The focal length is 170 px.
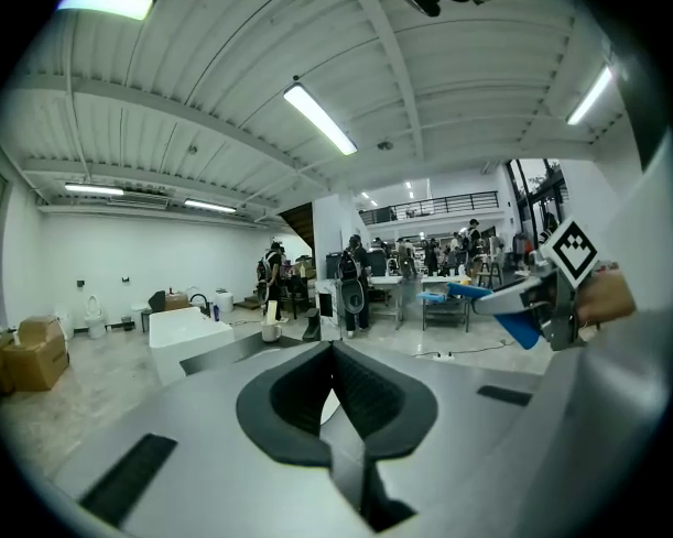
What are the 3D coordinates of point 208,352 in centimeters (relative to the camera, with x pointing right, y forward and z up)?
(-55.4, 57.4, -37.3)

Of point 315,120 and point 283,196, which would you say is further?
point 283,196

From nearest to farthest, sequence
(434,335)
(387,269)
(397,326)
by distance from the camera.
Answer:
(434,335) → (397,326) → (387,269)

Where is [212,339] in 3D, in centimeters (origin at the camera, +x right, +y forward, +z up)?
(-113.4, 124.5, -66.0)

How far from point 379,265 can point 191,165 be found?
3.792 meters

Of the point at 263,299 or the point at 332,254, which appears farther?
the point at 332,254

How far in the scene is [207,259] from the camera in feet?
12.291

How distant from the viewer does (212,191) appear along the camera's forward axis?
2.619 metres

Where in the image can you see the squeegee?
[508,307]

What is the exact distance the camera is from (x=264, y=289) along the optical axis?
9.943 feet

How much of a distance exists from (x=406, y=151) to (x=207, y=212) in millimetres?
4776

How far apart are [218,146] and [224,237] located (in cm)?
299.0

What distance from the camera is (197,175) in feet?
7.146

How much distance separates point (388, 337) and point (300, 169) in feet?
9.664

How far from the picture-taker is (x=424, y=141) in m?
2.021

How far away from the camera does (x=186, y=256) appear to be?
326.2 centimetres

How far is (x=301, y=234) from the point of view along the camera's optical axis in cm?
515.4

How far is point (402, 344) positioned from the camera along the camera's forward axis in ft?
6.585
